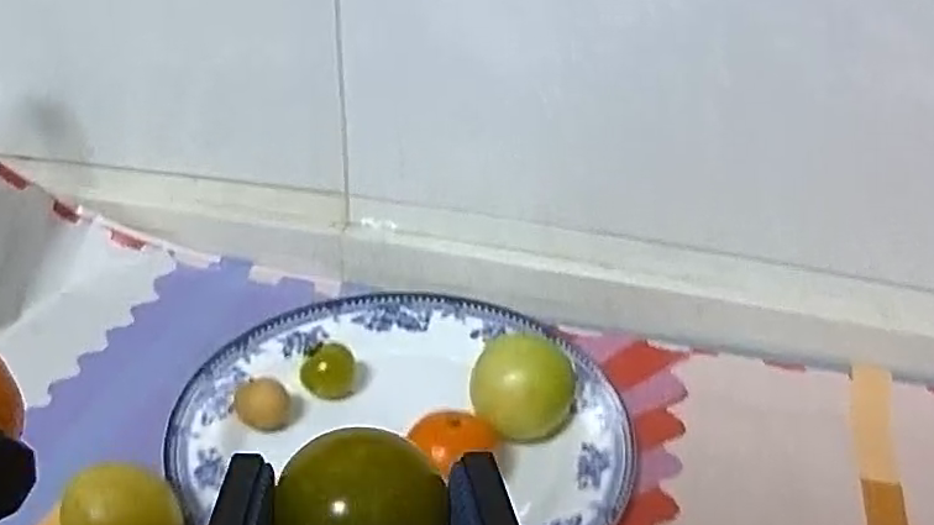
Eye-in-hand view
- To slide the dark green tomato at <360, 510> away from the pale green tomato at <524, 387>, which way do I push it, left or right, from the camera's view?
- left
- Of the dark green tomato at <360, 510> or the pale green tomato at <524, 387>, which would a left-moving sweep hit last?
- the dark green tomato
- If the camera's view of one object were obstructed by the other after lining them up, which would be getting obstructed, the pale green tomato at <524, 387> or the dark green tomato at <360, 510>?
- the pale green tomato
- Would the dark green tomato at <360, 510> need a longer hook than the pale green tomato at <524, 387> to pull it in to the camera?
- no
